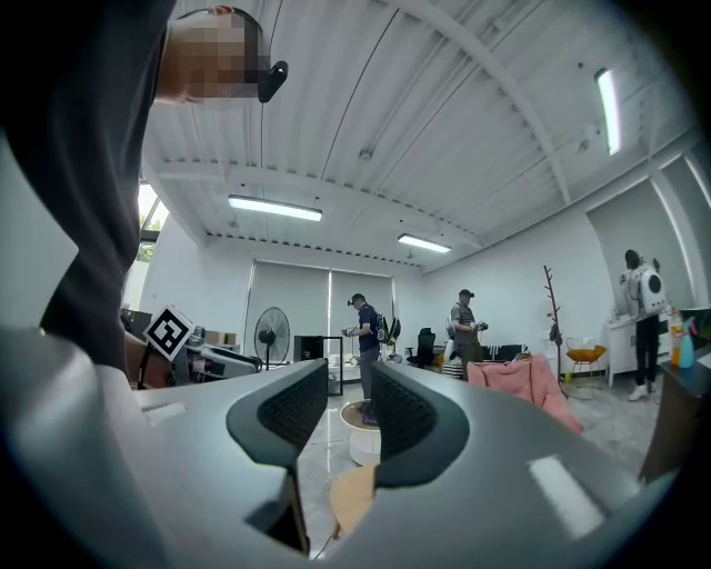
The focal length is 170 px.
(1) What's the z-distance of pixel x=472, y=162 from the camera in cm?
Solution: From the look of it, pixel x=472, y=162 is 148 cm from the camera.
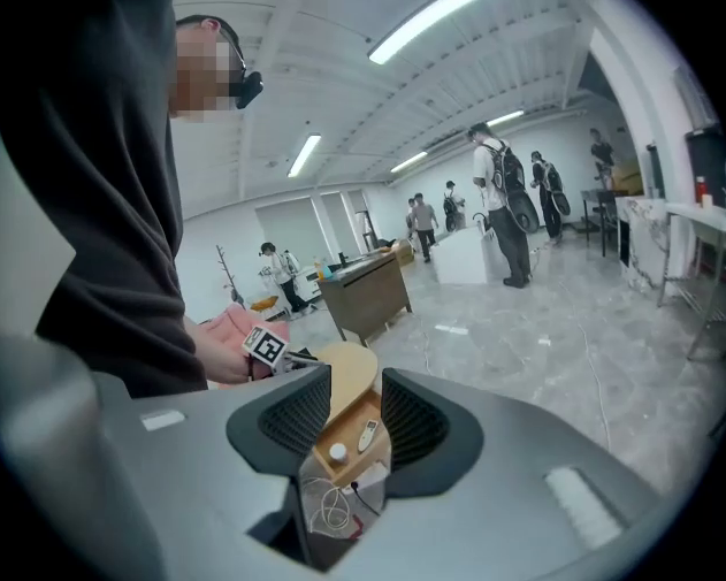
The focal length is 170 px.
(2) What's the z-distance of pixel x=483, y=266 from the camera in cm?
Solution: From the look of it, pixel x=483, y=266 is 192 cm from the camera.
